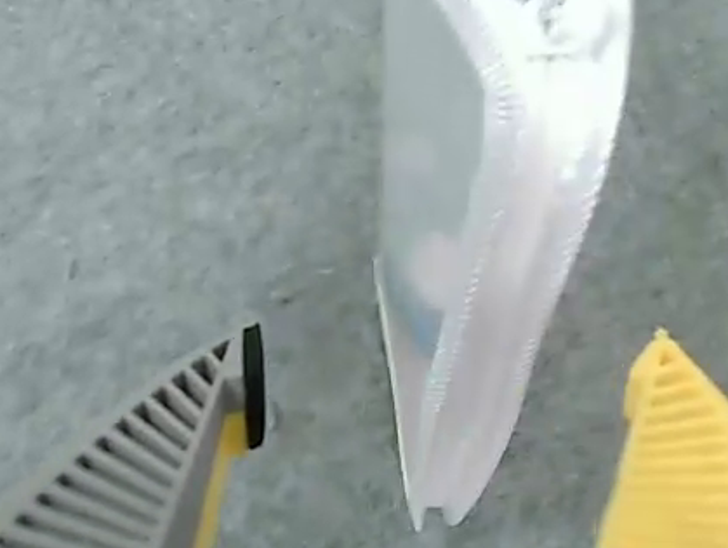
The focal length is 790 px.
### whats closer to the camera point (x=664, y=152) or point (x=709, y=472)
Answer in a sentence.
Between point (x=664, y=152) and point (x=709, y=472), the one closer to the camera is point (x=709, y=472).

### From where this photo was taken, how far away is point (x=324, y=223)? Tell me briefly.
The range from the camera to point (x=324, y=223) is 35.1 centimetres.

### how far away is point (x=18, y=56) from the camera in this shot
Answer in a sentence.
From the viewpoint of this photo, point (x=18, y=56) is 34.3 centimetres away.

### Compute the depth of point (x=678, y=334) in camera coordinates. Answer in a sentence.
The estimated depth of point (x=678, y=334) from the camera is 38.0 centimetres.

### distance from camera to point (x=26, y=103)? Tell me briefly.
The photo places point (x=26, y=103) at a depth of 33.5 centimetres.

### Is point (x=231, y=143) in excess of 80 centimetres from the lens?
no

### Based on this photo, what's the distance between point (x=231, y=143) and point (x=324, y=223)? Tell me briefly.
The distance from point (x=231, y=143) to point (x=324, y=223) is 5.6 centimetres.

